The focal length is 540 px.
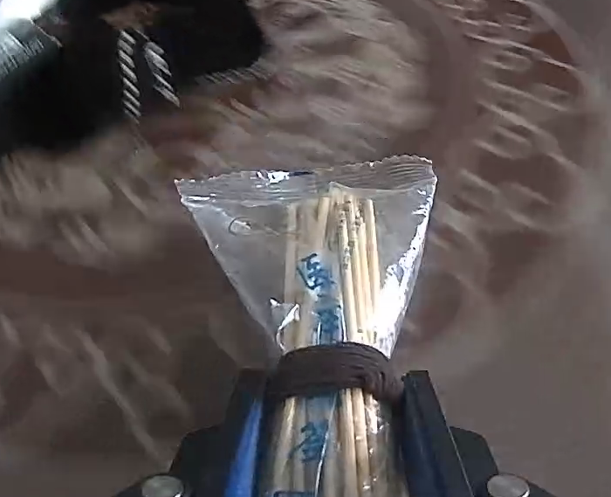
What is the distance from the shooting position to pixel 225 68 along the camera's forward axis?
212 mm

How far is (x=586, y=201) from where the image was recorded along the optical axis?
16.1cm

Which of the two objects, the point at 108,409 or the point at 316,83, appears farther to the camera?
the point at 316,83

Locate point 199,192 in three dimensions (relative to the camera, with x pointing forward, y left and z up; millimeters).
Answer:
(150, 30, 16)

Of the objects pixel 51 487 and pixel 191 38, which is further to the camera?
pixel 191 38

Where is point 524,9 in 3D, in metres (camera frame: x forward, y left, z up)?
(0.236, -0.109, 0.121)

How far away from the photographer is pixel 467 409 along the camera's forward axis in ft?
0.418

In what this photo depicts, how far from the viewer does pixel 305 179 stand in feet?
0.503

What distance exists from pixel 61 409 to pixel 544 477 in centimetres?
13.4

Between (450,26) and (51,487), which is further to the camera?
(450,26)

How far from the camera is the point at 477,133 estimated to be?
18.5 centimetres

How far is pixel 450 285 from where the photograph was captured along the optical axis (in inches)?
5.90

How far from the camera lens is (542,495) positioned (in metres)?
0.070

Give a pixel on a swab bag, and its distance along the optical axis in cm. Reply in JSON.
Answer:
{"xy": [331, 417], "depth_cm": 9.7}

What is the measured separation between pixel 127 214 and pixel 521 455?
14.9 cm

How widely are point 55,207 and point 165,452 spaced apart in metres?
0.111

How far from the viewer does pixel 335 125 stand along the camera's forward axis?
19.7 cm
